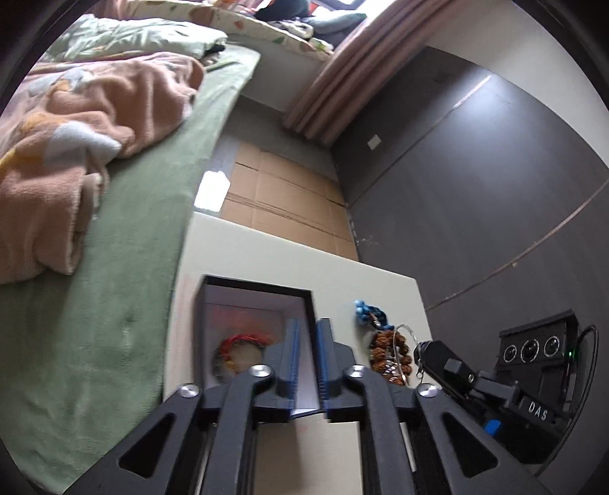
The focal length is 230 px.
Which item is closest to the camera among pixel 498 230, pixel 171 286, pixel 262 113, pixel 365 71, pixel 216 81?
pixel 171 286

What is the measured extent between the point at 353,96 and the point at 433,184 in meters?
0.917

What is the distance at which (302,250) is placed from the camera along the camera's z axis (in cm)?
33.4

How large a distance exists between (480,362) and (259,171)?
1.251 m

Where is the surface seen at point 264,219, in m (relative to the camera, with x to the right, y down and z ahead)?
(-0.177, -0.193, 0.968)

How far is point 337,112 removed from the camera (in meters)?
1.370

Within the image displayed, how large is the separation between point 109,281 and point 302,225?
37.19 inches

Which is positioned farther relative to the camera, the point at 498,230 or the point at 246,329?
the point at 498,230

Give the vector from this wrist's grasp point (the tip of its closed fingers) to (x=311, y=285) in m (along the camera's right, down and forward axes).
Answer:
(0.007, -0.007, 0.182)

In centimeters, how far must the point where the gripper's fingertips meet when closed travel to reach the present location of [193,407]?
8.1

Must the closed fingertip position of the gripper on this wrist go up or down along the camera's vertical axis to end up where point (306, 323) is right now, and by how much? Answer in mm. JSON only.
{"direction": "down", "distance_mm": 21}

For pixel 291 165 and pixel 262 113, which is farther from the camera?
pixel 262 113

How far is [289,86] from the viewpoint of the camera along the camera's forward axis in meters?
1.265

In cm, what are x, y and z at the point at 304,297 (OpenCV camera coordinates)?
(-0.2, 3.2, 22.7)

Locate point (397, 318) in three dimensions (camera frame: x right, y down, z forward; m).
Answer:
(0.158, 0.093, 0.378)

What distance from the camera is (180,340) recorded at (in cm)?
18.6

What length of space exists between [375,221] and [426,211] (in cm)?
30.1

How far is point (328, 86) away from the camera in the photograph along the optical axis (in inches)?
45.60

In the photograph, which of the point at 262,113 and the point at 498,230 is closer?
the point at 498,230

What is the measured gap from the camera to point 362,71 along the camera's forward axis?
1055 millimetres

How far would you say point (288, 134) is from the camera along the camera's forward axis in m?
1.483

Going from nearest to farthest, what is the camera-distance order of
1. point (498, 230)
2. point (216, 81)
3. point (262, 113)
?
1. point (216, 81)
2. point (498, 230)
3. point (262, 113)

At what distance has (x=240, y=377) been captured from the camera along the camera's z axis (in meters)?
0.077

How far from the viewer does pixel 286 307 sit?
0.248 m

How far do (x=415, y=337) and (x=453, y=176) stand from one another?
74.7 cm

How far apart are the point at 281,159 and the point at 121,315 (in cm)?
128.5

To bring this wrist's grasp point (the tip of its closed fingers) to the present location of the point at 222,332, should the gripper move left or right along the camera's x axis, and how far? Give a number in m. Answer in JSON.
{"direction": "left", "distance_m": 0.081}
